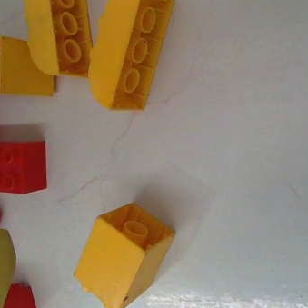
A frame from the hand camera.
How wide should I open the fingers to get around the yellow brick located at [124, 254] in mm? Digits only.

41

